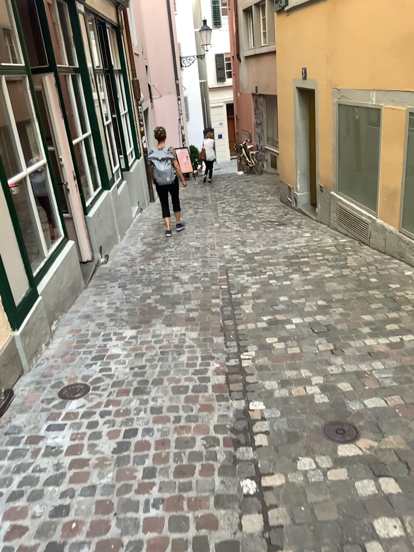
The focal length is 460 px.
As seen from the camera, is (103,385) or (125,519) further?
(103,385)

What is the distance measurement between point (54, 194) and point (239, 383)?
266 centimetres

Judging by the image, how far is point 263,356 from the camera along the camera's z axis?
124 inches

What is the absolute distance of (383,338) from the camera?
10.5 feet

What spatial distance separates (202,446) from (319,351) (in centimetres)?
121

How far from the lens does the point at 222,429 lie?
240cm

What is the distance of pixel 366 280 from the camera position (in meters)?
4.38

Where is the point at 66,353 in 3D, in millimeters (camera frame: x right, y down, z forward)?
(-1003, 603, 3320)

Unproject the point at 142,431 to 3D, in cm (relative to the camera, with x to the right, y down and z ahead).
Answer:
(-33, 84, 240)

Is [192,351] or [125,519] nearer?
[125,519]

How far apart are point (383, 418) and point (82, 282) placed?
134 inches

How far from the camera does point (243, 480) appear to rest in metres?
2.03

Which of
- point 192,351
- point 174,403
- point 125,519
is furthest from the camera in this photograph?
point 192,351

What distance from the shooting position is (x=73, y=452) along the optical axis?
226 cm

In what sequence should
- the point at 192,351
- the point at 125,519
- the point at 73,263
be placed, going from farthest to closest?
the point at 73,263 → the point at 192,351 → the point at 125,519

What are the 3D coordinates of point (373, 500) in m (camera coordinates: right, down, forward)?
(0.67, 0.93, 1.86)

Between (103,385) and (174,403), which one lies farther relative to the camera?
(103,385)

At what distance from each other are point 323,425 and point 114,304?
245 centimetres

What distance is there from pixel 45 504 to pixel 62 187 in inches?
128

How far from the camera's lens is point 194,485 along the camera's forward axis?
2020 mm

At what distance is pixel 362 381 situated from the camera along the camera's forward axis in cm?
270

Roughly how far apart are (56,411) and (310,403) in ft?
4.68

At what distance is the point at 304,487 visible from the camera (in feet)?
6.45
